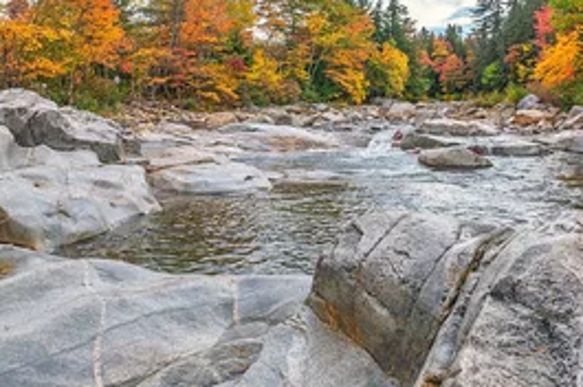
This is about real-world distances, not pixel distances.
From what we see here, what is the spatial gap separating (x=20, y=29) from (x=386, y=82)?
35.9 m

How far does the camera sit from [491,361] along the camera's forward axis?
8.59ft

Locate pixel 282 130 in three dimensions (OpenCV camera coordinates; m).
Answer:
(-0.27, -2.26, 23.46)

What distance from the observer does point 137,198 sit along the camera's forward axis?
11386 mm

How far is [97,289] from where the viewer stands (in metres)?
5.55

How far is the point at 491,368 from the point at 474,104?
152 feet

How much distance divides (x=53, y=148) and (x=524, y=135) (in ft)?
52.3

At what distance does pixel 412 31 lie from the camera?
237ft

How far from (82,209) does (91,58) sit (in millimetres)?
22310

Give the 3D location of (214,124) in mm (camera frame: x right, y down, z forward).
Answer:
(-3486, -3263, 30789)

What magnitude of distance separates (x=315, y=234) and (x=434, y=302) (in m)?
6.10

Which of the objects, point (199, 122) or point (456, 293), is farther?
point (199, 122)

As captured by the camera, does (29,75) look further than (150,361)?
Yes

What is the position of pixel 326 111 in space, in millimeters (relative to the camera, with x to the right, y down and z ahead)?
(2329, -5390, 42443)

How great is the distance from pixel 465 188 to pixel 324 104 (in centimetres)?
3610

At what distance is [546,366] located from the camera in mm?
2579

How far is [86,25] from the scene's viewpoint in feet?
96.0

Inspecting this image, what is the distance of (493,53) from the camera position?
56789 mm

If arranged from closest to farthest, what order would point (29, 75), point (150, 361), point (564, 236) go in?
point (564, 236) → point (150, 361) → point (29, 75)

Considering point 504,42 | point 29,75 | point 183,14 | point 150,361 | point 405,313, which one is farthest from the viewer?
point 504,42

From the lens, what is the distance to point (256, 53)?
42.9 meters

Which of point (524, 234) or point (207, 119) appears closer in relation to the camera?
point (524, 234)

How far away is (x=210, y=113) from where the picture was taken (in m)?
36.6
